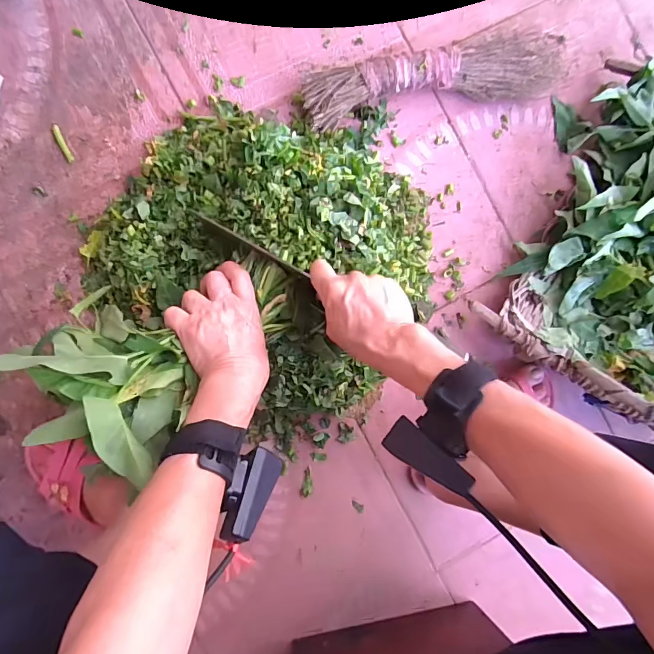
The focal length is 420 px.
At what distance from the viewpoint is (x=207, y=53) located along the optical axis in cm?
52.6

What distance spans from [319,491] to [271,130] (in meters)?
0.424

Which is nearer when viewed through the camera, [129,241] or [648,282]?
[129,241]

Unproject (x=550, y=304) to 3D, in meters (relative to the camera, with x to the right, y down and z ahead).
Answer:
(0.287, -0.029, 0.533)

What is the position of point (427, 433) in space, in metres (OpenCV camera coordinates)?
(0.076, 0.081, 0.314)

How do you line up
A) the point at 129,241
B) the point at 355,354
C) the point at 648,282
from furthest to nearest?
the point at 648,282 → the point at 129,241 → the point at 355,354

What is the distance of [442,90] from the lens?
557mm

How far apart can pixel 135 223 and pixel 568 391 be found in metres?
0.591

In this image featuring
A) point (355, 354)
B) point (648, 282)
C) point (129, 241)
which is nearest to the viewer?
point (355, 354)

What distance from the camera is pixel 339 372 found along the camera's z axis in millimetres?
441

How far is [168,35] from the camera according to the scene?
522 millimetres

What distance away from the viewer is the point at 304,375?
438 millimetres

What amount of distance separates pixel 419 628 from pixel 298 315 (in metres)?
0.446

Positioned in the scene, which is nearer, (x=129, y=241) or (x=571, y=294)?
(x=129, y=241)

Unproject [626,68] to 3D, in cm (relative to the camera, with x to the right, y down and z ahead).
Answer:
(39.7, -34.4, 55.1)

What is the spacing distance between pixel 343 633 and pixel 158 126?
0.680m

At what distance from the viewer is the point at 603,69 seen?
1.877 ft

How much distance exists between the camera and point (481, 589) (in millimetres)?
539

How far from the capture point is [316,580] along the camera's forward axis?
530mm

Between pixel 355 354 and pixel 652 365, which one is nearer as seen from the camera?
pixel 355 354

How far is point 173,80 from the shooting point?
521mm

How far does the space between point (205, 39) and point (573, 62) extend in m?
0.501

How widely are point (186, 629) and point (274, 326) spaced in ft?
0.873
